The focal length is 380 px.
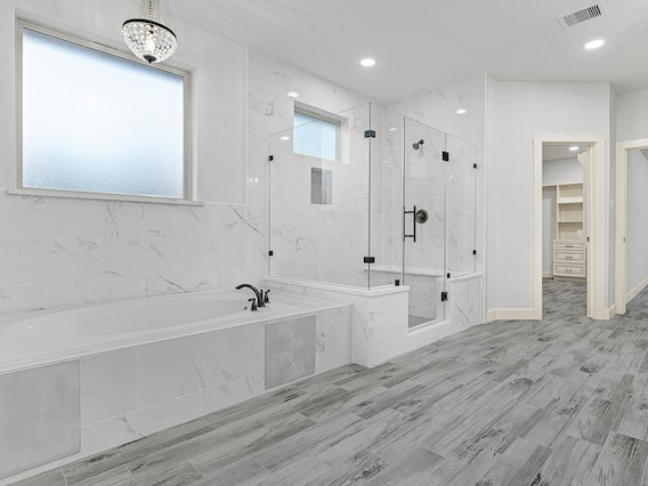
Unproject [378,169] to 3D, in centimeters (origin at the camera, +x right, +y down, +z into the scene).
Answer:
(45, -61, 315)

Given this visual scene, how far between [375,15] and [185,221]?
2257mm

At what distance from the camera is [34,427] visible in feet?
5.14

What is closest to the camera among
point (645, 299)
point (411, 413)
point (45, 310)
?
point (411, 413)

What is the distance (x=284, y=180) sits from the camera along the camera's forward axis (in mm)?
3609

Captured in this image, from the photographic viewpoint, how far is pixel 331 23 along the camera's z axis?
10.3 feet

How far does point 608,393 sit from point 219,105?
357 cm

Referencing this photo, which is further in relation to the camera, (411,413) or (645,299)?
(645,299)

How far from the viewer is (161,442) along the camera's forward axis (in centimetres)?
181

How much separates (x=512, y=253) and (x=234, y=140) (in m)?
3.31

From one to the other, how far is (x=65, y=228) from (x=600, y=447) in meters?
3.29

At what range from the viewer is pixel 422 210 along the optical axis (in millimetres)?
3606

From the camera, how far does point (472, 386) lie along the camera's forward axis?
2.45m

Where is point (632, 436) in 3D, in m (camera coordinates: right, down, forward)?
(1.50, 0.94, 1.82)

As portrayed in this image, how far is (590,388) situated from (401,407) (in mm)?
1283

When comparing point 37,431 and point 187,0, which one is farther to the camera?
point 187,0

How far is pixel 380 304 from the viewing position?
2.91 metres

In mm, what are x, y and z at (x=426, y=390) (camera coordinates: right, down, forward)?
(645, 932, 2387)

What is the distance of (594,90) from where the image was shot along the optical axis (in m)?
4.28

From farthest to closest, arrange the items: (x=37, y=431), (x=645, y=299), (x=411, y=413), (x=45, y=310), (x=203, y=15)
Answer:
(x=645, y=299), (x=203, y=15), (x=45, y=310), (x=411, y=413), (x=37, y=431)

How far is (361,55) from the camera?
3728mm

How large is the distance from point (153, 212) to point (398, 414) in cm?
227
